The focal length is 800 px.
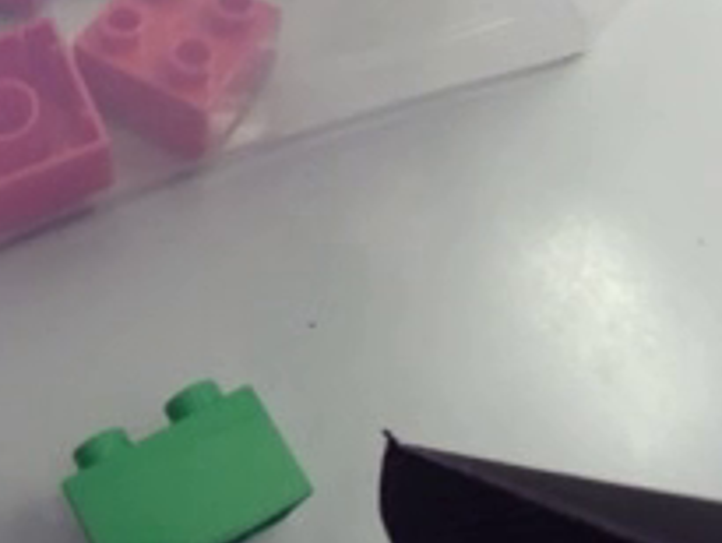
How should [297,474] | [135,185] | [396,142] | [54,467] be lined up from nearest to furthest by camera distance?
1. [297,474]
2. [54,467]
3. [135,185]
4. [396,142]

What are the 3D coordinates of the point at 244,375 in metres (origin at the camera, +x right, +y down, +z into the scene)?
(-0.022, 0.020, 0.148)

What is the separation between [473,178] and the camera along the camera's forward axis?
0.18 m

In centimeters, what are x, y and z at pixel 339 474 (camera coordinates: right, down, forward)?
(-0.3, 3.7, 14.5)

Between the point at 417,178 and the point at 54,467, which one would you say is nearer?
the point at 54,467

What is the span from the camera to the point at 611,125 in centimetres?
19.3

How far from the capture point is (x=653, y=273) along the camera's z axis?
0.582 feet

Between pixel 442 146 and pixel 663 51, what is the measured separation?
8.2cm

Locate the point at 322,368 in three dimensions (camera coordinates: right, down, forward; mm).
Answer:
(-7, 18, 152)

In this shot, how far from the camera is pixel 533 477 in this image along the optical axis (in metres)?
0.09

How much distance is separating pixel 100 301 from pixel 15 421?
29mm

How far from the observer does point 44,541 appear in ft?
0.42

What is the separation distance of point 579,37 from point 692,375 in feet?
0.29

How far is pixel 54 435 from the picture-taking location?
0.14 metres

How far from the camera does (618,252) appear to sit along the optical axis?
0.583 feet

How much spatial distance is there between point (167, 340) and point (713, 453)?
0.394ft

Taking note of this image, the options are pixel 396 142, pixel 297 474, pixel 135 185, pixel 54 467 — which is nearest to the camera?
pixel 297 474

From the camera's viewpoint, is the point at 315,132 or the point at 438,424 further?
the point at 315,132

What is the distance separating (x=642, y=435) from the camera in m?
0.16

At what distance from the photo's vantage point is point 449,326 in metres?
0.16

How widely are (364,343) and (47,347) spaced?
61mm

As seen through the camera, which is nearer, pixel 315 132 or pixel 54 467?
pixel 54 467

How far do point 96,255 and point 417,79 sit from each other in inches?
3.32
